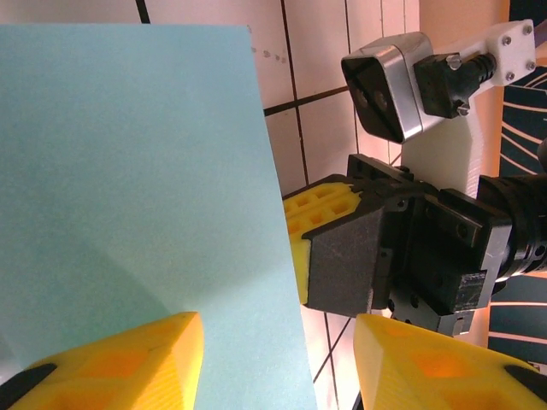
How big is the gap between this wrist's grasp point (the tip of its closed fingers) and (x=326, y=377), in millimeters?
214

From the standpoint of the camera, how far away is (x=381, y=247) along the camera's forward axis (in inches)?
6.08

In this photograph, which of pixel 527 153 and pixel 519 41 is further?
pixel 527 153

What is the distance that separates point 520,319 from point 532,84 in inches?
16.64

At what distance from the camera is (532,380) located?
2.35 inches

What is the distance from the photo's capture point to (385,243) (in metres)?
0.157

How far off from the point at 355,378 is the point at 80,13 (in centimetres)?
36.1

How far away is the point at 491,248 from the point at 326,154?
0.140 meters

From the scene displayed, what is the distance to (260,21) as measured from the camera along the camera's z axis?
0.572 feet

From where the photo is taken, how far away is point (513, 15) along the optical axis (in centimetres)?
47.7

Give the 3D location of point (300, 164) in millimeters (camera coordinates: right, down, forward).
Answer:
(18, -27, 218)

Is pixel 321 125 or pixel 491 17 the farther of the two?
pixel 491 17

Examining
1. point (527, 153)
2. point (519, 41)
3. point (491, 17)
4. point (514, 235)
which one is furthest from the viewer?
point (527, 153)

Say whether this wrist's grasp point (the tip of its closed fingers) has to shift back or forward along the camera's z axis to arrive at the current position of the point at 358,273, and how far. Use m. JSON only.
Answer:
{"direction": "forward", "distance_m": 0.057}

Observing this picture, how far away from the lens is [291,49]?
0.658 ft

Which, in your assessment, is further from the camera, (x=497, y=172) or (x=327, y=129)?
(x=497, y=172)

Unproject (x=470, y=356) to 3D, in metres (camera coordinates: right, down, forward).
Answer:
(0.040, 0.030, 0.068)

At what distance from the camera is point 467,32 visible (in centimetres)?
50.7

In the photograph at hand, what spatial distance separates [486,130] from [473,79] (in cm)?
49.9

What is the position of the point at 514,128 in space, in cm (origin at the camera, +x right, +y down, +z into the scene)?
(38.2, -12.3, 52.6)

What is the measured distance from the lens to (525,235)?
0.531ft

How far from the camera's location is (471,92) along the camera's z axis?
13.3 cm

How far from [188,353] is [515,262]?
0.162 m

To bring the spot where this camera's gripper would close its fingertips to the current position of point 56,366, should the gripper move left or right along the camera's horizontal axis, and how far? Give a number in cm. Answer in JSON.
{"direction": "left", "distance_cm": 4.3}

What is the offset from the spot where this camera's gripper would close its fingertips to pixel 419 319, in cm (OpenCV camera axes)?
(6.5, 1.7, 5.9)

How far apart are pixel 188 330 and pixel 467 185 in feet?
0.437

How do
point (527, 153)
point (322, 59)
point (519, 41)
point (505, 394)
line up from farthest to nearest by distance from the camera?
point (527, 153), point (322, 59), point (519, 41), point (505, 394)
